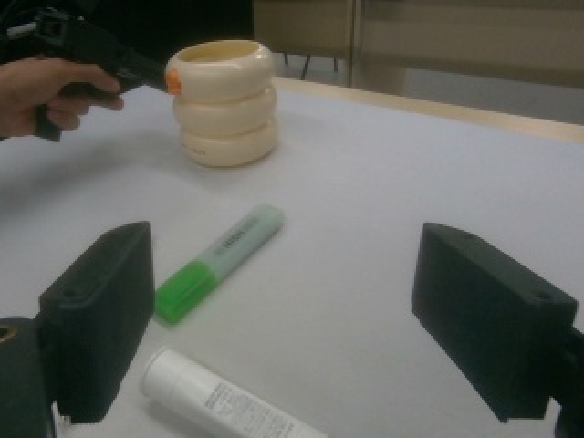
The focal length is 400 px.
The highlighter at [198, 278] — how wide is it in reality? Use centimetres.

Approx. 2.2 centimetres.

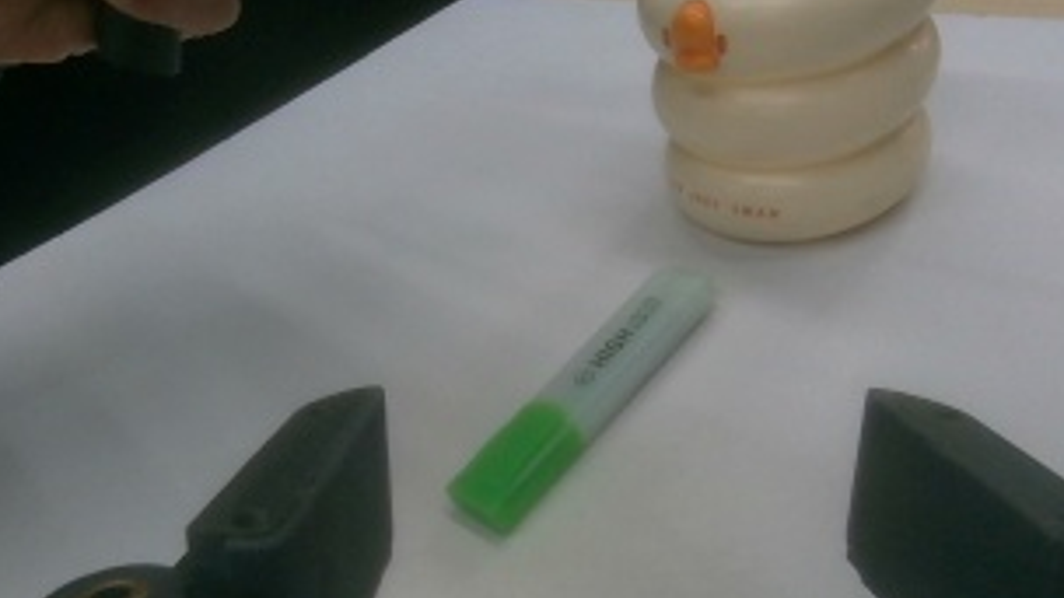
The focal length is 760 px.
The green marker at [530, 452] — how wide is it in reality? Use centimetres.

Approx. 2.3 centimetres.

